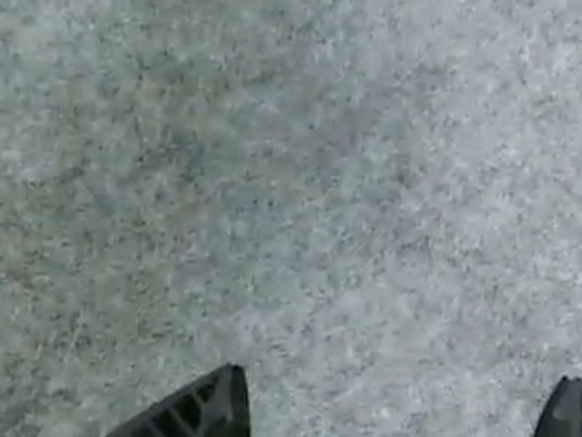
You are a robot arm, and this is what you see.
the grey table at (263, 69) depth (from camera) (centimetres): 23.2
pixel (8, 347) camera depth (centimetres): 20.6
pixel (240, 246) depth (centimetres): 22.3
pixel (308, 157) depth from viewpoint (centimetres): 23.1
pixel (516, 114) depth (centimetres): 24.9
